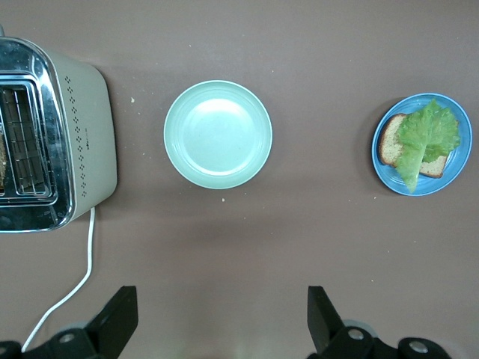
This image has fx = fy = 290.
Operator: Is it an upward or downward move in the gripper's image to point at the toaster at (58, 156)?
Robot: up
Operator: would 10 cm of forward travel leave the gripper short of the toaster
True or false?
Robot: true
Operator: What left-right shift would put the TCP in line with the toaster?
Robot: left 22.6 cm
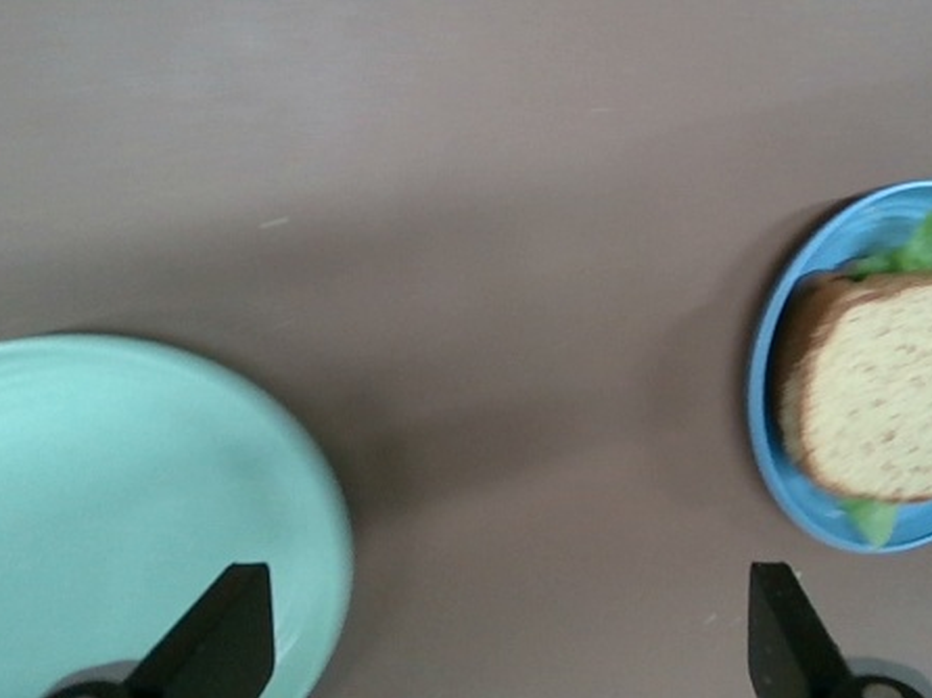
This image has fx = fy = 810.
Operator: would 20 cm of forward travel leave the gripper short of the plate at (86, 475)
True or false?
Robot: false
Operator: What left-right shift would put the TCP in line with the plate at (86, 475)?
Robot: left 17.5 cm
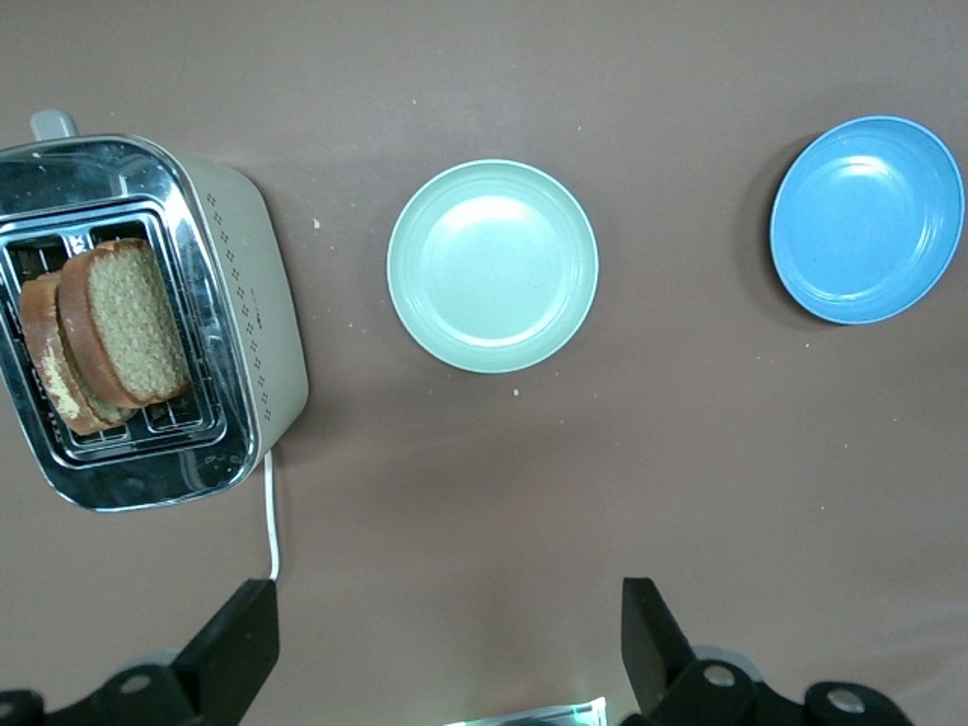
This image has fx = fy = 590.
Operator: would 9.6 cm of forward travel leave the gripper short of the bread at (85, 415)
True or false?
Robot: true
Operator: What left-right shift would put the TCP in line with the bread at (85, 415)?
Robot: left 23.9 cm
